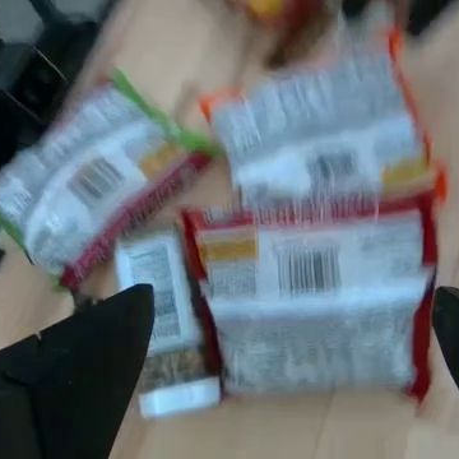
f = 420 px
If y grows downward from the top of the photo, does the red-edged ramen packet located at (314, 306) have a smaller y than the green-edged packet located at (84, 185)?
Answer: no
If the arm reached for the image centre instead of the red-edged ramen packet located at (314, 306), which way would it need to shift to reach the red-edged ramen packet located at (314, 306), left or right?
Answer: right
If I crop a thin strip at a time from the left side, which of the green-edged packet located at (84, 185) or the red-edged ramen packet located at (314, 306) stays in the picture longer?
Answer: the red-edged ramen packet
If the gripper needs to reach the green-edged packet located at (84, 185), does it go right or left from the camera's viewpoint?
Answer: left
